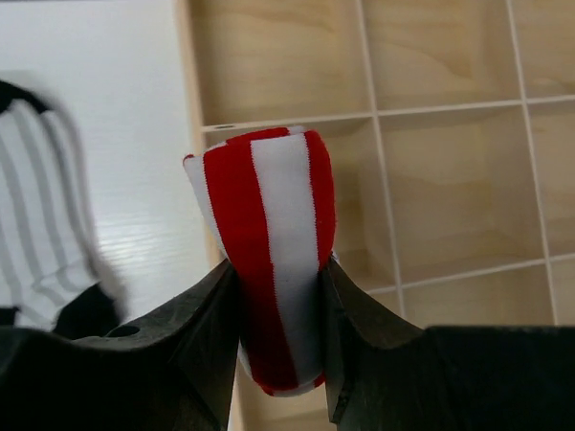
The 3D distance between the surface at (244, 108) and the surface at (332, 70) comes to 0.07 m.
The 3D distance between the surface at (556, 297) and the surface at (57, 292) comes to 0.37 m.
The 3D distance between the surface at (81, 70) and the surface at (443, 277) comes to 0.28 m.
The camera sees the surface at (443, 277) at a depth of 0.24 m.
